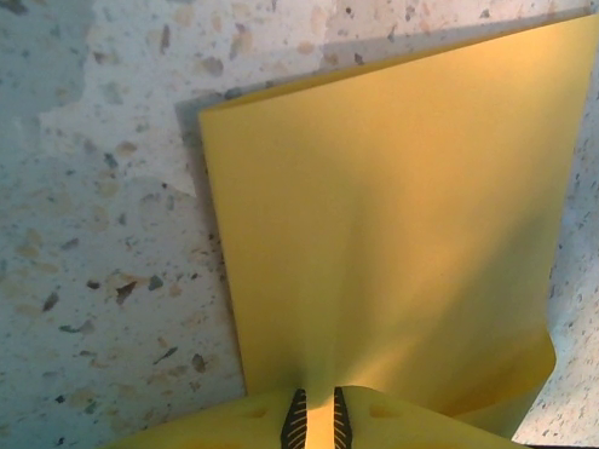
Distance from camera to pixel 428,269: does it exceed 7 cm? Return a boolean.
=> true
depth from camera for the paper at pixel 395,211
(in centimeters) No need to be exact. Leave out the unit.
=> 9
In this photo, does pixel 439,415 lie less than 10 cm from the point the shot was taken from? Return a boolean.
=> true
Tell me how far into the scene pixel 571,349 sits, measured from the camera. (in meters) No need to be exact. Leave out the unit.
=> 0.17
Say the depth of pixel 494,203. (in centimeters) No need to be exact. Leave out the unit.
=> 11
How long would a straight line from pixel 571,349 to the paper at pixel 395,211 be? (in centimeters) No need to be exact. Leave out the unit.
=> 12
